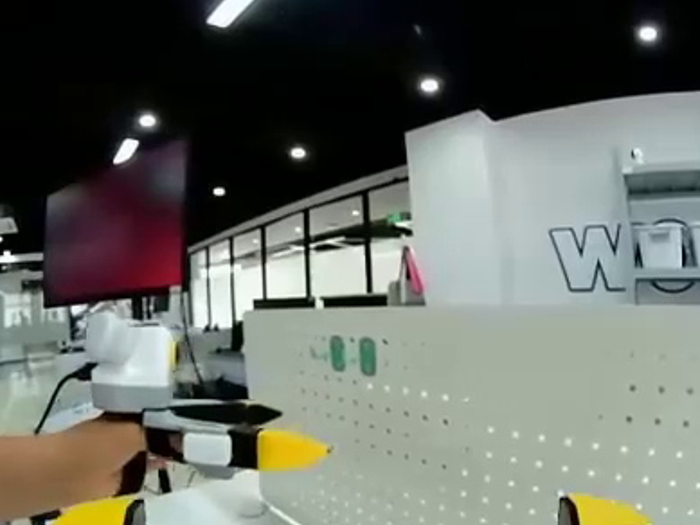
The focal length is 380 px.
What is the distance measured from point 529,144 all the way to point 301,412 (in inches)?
109.42

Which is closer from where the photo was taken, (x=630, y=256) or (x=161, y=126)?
(x=630, y=256)

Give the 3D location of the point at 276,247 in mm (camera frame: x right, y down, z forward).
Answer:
(-1074, -238, 5510)

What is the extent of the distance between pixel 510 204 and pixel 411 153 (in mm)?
912

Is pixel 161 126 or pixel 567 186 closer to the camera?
pixel 567 186

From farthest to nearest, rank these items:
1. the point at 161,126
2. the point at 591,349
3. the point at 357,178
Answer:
the point at 357,178 → the point at 161,126 → the point at 591,349

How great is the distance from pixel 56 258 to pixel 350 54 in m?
2.573

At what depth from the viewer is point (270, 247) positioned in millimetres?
5612

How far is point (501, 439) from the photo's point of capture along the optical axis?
30.2cm

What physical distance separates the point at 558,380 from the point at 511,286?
2.576 m

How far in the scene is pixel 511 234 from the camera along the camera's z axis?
2.681 m

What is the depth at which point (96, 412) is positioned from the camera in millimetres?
815

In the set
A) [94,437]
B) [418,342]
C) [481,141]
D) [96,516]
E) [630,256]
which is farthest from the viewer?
[481,141]

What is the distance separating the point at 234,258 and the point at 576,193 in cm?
502.6

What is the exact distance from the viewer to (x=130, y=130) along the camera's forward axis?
3.211 meters

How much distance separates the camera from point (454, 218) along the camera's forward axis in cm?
276.5

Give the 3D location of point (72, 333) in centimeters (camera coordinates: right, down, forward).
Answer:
(-387.1, 81.3, 421.8)

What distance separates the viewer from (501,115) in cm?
273.7

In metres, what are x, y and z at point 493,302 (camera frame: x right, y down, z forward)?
(1.005, 0.260, 2.517)

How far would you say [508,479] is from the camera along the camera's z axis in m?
0.290

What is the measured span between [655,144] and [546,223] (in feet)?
3.516

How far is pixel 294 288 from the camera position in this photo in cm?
517.4

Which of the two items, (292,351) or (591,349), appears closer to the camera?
(591,349)
